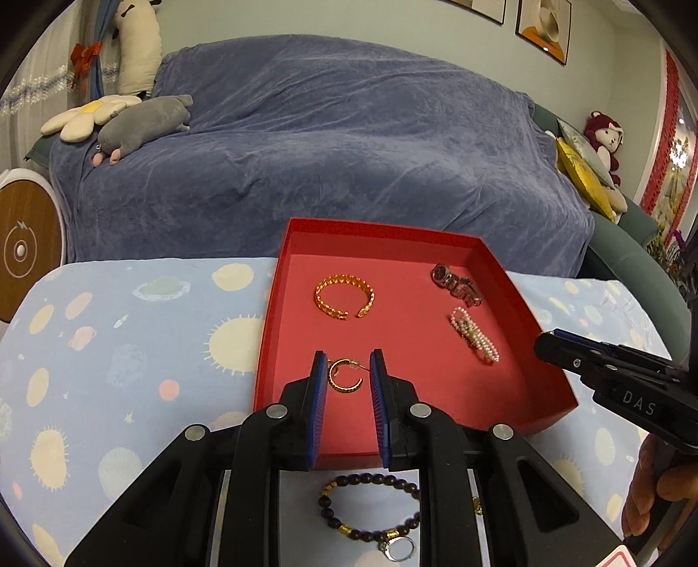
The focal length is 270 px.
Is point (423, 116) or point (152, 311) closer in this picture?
point (152, 311)

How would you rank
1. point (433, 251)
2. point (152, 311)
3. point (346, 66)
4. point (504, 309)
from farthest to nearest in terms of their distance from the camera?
point (346, 66) → point (433, 251) → point (504, 309) → point (152, 311)

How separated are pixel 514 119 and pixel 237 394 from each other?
163.2 cm

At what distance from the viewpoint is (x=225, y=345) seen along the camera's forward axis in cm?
21.2

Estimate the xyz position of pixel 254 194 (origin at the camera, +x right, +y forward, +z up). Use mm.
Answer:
(-260, 665, 268)

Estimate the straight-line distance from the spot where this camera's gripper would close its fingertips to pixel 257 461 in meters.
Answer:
0.078

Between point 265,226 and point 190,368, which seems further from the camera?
point 265,226

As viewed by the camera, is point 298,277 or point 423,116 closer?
point 298,277

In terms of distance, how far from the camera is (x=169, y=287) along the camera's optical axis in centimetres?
24.9

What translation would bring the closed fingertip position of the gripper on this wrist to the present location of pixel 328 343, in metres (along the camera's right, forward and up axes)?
(-0.019, 0.100, -0.009)

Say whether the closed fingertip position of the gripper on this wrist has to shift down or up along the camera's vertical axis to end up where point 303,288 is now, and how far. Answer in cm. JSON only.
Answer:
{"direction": "up", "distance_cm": 3.9}

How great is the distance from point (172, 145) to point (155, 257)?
380mm

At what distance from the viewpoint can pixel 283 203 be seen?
0.686 m

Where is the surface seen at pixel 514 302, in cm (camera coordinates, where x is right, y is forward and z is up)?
(17.3, 24.8, -0.9)

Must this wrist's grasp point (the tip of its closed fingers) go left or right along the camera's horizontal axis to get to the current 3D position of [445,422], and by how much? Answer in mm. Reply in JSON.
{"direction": "right", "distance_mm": 29}

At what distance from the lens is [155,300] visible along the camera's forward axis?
0.762 ft

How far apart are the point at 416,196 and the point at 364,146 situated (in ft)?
0.765

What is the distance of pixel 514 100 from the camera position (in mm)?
1037

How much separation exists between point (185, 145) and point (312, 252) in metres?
0.726

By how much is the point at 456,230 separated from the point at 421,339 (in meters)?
0.633

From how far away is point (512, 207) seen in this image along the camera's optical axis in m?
0.764

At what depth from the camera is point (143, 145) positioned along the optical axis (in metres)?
0.644

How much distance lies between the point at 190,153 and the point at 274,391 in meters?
0.766

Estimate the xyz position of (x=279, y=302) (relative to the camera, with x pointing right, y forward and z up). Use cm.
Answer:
(-6.2, 23.1, -0.7)

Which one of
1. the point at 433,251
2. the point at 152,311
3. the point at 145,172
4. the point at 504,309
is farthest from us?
the point at 145,172

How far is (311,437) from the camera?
0.074m

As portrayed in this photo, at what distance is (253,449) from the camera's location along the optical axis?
0.061 m
